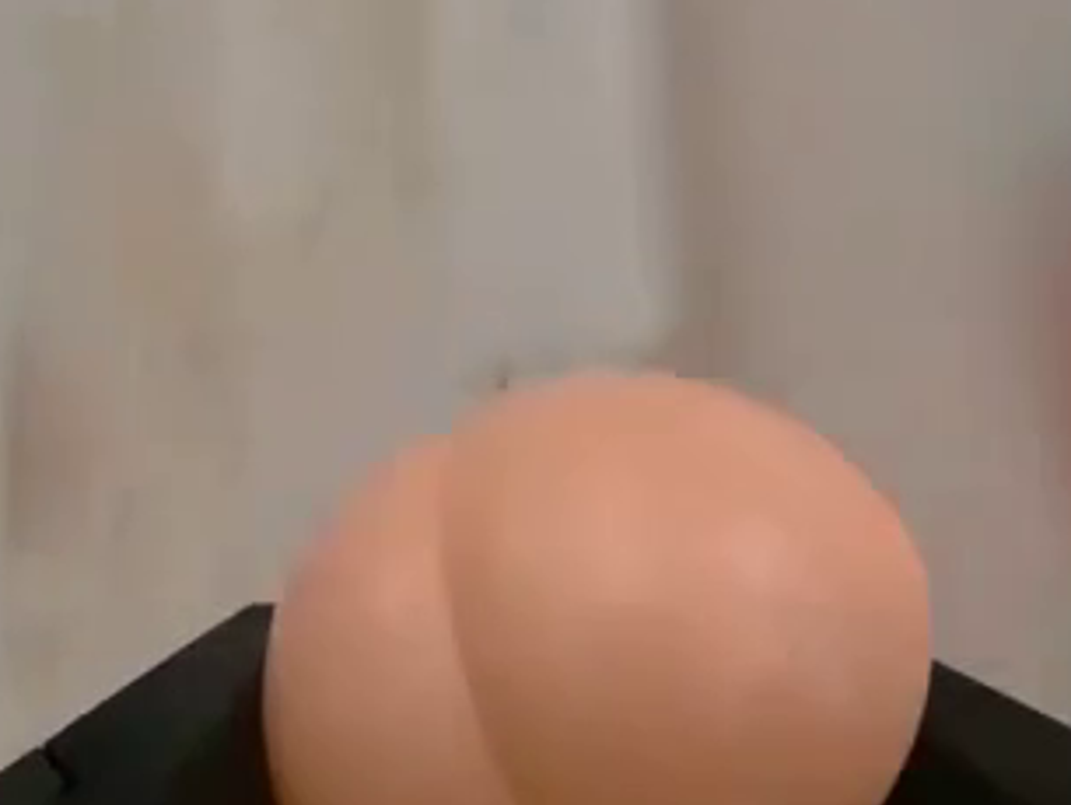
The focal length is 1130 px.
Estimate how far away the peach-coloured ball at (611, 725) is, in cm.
8.3
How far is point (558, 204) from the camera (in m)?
0.228
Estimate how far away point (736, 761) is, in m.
0.081
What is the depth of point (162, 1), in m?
0.246
